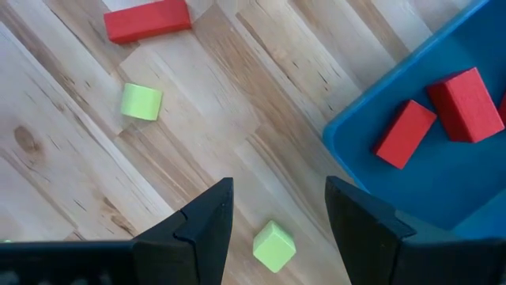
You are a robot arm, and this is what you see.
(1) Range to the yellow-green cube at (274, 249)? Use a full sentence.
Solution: In camera coordinates, the yellow-green cube at (274, 249) has a depth of 23.6cm.
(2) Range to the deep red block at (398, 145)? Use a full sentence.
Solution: In camera coordinates, the deep red block at (398, 145) has a depth of 24.0cm.
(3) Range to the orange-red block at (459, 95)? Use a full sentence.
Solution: In camera coordinates, the orange-red block at (459, 95) has a depth of 22.0cm.
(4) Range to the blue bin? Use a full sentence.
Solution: In camera coordinates, the blue bin has a depth of 26.1cm.
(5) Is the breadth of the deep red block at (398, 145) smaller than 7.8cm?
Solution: yep
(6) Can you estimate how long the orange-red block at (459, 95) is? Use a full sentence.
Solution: At its longest, the orange-red block at (459, 95) measures roughly 6.2cm.
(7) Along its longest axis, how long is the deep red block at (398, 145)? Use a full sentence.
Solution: Physically, the deep red block at (398, 145) is about 5.9cm in length.
